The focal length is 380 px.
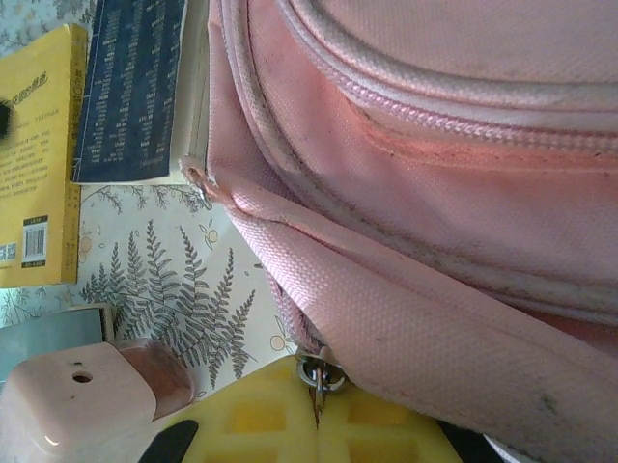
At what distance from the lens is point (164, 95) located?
0.772ft

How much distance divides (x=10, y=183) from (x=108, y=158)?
4.81 inches

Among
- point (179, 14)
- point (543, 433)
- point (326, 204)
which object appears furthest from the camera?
point (179, 14)

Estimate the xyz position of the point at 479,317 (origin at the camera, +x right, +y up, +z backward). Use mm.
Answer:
(31, -16, -69)

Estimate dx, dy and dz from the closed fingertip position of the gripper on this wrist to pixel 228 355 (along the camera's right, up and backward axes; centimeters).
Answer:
(-4.7, -3.3, -11.5)

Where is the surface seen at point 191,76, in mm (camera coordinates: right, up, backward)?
(-72, 93, -225)

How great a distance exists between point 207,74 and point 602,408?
0.236 meters

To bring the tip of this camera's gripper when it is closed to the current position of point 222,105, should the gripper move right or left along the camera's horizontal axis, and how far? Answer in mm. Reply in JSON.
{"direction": "left", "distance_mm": 28}

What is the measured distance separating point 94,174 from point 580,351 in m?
0.296

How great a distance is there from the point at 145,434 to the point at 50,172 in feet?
0.709

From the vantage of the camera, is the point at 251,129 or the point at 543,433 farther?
the point at 251,129

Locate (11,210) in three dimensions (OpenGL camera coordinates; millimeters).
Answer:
(-248, 17, -307)

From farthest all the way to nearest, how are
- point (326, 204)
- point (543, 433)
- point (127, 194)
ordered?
point (127, 194) > point (326, 204) > point (543, 433)

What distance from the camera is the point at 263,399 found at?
0.071m

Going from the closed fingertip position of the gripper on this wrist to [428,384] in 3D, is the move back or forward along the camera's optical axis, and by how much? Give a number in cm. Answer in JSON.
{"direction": "back", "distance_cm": 2.8}

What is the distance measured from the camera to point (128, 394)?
177 mm

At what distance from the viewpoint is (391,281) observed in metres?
0.075

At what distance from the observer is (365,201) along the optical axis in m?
0.097

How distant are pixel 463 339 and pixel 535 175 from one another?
0.138 feet

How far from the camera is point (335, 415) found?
6.5 centimetres

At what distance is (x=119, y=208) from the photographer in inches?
10.49

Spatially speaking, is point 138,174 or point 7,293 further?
point 7,293

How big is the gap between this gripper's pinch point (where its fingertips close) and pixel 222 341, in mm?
131

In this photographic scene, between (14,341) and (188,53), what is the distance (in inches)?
7.87

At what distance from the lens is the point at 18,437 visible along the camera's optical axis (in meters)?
0.154

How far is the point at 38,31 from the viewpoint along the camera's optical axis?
0.350m

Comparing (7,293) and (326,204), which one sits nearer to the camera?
(326,204)
